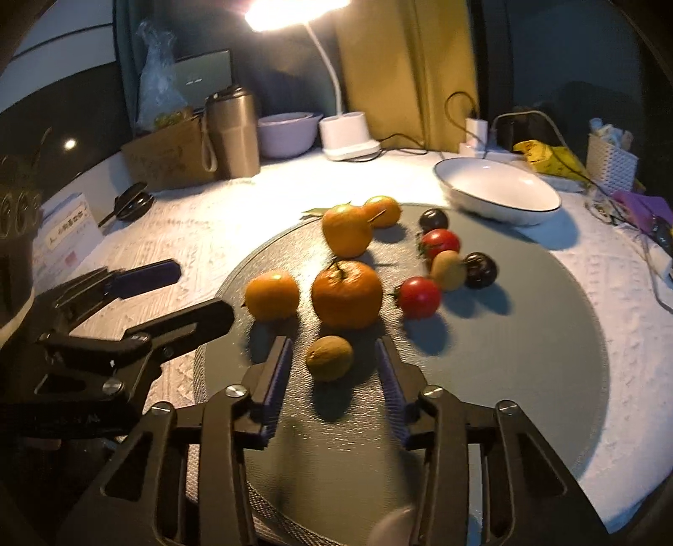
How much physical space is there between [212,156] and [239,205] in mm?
133

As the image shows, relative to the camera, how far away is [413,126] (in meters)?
0.448

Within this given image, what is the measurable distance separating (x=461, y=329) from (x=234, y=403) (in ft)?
0.447

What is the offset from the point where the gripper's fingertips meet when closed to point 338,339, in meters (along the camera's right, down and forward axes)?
(0.002, -0.003, 0.002)

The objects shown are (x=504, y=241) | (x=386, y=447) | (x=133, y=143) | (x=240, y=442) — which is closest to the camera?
(x=240, y=442)

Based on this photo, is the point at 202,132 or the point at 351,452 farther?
the point at 202,132

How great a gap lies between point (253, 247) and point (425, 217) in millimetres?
166

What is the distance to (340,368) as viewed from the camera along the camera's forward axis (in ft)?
0.409

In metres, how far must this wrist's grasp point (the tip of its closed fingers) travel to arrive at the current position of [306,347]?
0.031

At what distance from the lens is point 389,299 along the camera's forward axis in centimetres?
17.6

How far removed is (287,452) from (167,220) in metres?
0.360

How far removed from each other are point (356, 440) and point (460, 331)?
9.1 cm

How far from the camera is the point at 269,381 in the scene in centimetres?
8.4

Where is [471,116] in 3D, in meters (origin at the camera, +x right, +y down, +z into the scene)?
(0.268, -0.306, 0.380)

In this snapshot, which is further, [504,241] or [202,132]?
[202,132]

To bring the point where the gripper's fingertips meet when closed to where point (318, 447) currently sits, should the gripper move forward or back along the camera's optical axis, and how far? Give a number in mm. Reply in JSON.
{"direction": "back", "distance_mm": 23}

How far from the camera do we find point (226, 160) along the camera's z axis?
38.3 centimetres

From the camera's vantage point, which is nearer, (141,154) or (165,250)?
(165,250)

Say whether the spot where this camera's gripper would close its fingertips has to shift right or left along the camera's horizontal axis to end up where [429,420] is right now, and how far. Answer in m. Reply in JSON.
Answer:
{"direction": "right", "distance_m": 0.028}

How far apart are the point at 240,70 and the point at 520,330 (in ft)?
2.242

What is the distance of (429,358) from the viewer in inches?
5.37

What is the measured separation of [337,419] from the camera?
0.117 metres

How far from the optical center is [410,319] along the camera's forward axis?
15.9 centimetres

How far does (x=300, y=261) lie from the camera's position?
219mm

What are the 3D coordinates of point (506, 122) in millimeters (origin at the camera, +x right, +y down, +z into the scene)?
(331, -292, 348)

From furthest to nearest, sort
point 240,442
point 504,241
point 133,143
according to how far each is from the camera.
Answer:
point 133,143
point 504,241
point 240,442

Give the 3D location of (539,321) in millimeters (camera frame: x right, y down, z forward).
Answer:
(146, 33, 138)
